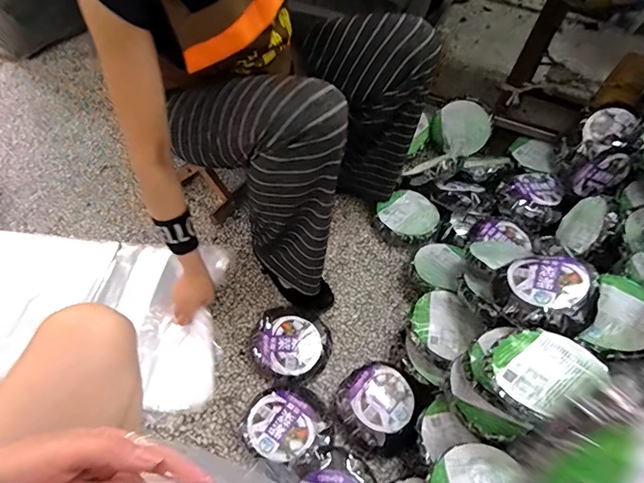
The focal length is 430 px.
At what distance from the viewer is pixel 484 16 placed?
1.88 m

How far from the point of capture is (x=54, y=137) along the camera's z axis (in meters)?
1.24

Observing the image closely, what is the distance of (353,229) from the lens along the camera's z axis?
1.10m

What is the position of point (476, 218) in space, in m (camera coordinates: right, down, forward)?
(0.375, -0.055, 1.079)

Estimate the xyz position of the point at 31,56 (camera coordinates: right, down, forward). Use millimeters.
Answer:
(-1018, -647, 1494)

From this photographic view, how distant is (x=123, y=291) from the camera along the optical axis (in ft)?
3.00

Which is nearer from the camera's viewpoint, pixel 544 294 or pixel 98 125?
pixel 544 294

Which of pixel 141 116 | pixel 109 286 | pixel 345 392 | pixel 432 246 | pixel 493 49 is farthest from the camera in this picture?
pixel 493 49

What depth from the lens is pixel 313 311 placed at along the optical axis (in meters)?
0.93

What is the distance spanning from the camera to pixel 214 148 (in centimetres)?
76.7

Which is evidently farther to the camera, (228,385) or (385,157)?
(385,157)

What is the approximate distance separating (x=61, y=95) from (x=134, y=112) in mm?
905

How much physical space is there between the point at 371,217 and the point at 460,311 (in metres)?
0.35

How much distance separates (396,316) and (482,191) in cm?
41.4

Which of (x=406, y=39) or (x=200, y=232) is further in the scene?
(x=200, y=232)

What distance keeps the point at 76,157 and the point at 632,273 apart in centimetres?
133.9

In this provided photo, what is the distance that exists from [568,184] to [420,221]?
348 mm

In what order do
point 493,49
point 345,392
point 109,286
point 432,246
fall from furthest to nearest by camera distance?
point 493,49 > point 432,246 > point 109,286 > point 345,392

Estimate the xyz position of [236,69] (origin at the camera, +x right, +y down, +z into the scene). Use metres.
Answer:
(-0.150, -0.299, 0.764)

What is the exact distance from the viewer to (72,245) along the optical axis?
39.32 inches

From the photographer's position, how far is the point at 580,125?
3.605 feet

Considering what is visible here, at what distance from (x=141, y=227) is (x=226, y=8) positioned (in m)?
0.60

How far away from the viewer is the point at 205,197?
1125 millimetres
